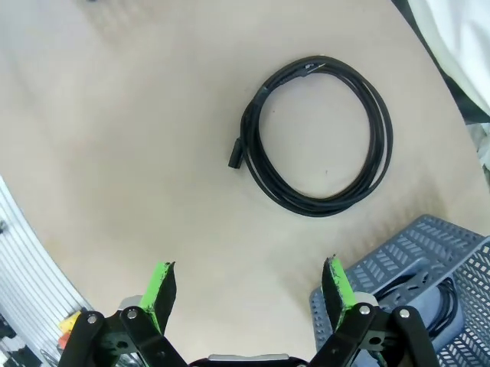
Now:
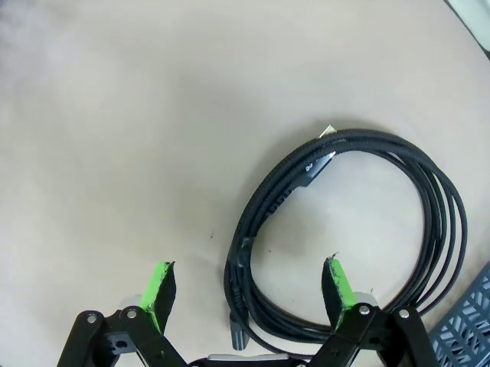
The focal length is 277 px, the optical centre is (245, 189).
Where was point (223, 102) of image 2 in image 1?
[279, 31]
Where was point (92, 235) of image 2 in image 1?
[180, 68]
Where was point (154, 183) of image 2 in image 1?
[230, 54]
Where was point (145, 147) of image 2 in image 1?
[234, 36]
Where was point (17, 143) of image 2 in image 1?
[161, 10]
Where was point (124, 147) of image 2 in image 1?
[224, 32]
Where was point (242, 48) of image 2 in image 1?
[296, 14]
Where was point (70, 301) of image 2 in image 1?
[133, 109]
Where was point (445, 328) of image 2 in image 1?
[379, 251]
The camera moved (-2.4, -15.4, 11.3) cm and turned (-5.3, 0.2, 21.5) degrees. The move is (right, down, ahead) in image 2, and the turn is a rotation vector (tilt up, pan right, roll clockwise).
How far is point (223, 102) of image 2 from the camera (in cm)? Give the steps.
In image 1: (279, 31)
Lens distortion: too large to triangulate
Estimated depth ~ 14.3 cm
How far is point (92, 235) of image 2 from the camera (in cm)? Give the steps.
In image 1: (180, 68)
Lens distortion: too large to triangulate
Estimated depth ~ 16.1 cm
